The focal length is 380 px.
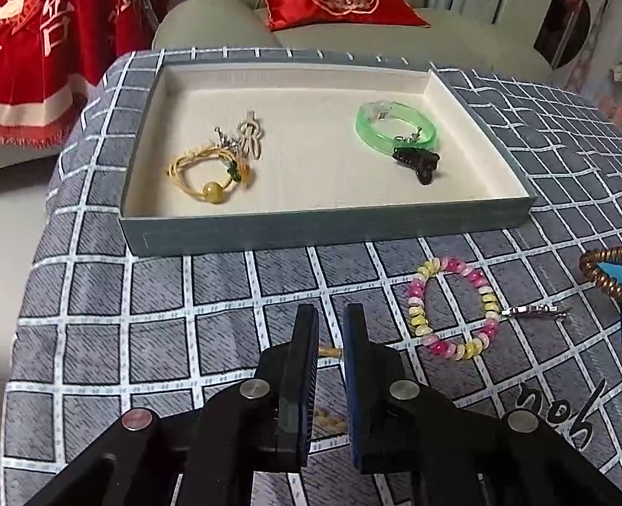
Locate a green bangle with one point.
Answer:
(395, 126)

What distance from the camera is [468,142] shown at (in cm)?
33.1

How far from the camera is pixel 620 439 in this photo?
0.168 metres

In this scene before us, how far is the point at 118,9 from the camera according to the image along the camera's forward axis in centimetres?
60.3

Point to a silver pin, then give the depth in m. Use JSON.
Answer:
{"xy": [537, 311], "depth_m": 0.227}

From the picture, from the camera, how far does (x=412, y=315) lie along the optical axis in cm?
22.0

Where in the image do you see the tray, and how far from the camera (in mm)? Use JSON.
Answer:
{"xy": [327, 222], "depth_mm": 226}

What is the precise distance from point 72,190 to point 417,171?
0.269 metres

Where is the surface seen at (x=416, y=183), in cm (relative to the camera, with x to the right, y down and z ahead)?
(8.4, -5.5, 29.1)

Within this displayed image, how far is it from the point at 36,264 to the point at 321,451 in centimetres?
20.9

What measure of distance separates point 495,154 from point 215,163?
236 mm

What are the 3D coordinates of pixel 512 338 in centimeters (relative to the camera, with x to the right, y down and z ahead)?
(12.8, 5.7, 21.6)

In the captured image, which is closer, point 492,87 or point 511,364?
point 511,364

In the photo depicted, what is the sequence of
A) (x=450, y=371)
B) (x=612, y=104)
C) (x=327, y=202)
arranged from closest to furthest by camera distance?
(x=450, y=371)
(x=327, y=202)
(x=612, y=104)

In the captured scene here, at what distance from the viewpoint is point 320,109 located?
0.342m

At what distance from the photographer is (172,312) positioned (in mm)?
204

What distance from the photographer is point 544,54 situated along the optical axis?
4.422 ft

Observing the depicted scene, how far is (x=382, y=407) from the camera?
0.266 ft

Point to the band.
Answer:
[604,277]

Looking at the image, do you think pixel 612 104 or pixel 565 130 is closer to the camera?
pixel 565 130

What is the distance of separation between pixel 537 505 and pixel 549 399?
187mm
